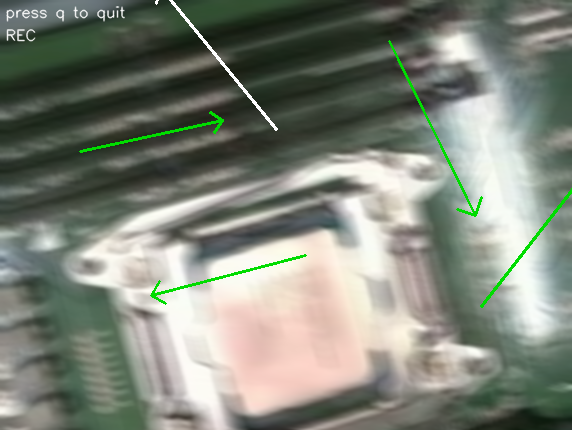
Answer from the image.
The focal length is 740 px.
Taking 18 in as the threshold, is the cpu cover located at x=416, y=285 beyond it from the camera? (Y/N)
N
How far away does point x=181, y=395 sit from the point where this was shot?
7.6 in
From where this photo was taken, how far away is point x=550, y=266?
8.1 in
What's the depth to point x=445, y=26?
7.4 in
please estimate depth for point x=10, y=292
7.4 in
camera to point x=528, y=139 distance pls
8.1 in
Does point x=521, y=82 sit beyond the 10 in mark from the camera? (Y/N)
N
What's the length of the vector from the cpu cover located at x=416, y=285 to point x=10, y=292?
4.1 in
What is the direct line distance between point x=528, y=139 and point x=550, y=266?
1.4 in
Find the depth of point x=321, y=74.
7.8 in
